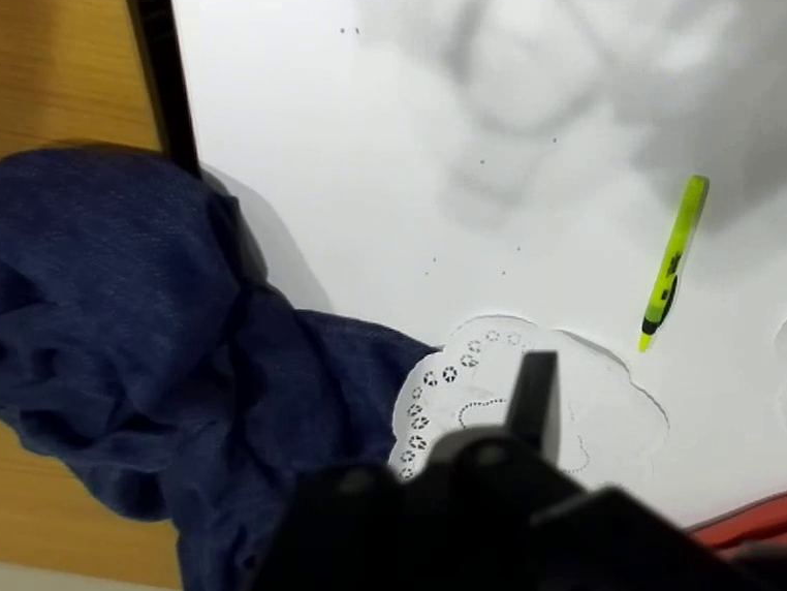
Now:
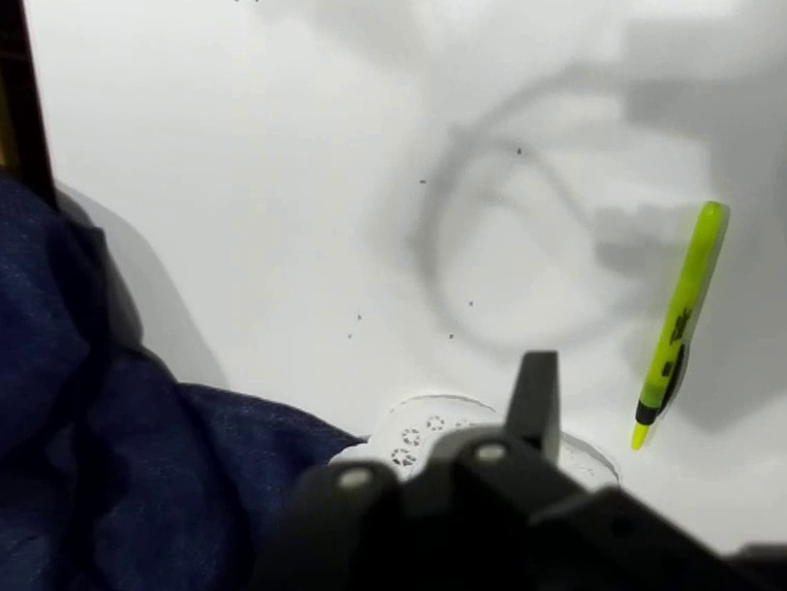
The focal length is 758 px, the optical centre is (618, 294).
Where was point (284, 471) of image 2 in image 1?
[380, 373]
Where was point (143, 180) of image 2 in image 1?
[269, 161]
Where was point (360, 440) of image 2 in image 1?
[436, 349]
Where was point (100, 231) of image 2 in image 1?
[235, 199]
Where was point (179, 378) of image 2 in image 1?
[295, 306]
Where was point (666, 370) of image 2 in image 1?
[664, 295]
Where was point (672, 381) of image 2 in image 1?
[668, 303]
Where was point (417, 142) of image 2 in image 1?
[479, 134]
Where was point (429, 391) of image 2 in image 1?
[487, 312]
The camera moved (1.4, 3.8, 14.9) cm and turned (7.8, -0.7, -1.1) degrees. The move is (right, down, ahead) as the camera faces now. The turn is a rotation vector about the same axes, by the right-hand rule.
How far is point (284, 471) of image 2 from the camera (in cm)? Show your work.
Match in image 1: (380, 373)
Lens distortion: small
Without the rotation = (380, 373) rotated by (-7.8, 0.7, 1.1) degrees = (382, 474)
Shift in x = 382 − 284 = 98 px
Pixels from centre = 382 − 618 = -236 px
Depth = (focal length × move right − pixels from centre × move ahead) ÷ shift = (758 × 1.4 − (-236) × 14.9) ÷ 98 = (1061.2 − (-3516.4)) ÷ 98 = 4577.6 ÷ 98 = 46.7 cm
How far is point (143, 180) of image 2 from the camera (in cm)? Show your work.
Match in image 1: (269, 161)
Lens distortion: small
Without the rotation = (269, 161) rotated by (-7.8, 0.7, 1.1) degrees = (287, 260)
Shift in x = 287 − 143 = 144 px
Pixels from centre = 287 − 618 = -331 px
Depth = (focal length × move right − pixels from centre × move ahead) ÷ shift = (758 × 1.4 − (-331) × 14.9) ÷ 144 = (1061.2 − (-4931.9)) ÷ 144 = 5993.1 ÷ 144 = 41.6 cm
